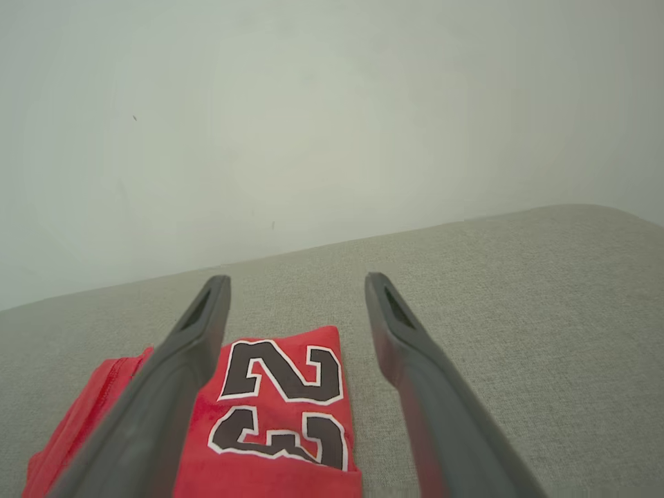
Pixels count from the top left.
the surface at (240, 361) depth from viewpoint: 0.225 meters
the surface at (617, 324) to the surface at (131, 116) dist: 0.709 meters
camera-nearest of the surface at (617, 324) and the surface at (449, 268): The surface at (617, 324)
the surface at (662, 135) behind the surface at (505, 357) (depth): 0.333 meters
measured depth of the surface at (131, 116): 0.580 meters
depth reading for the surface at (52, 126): 0.586 meters
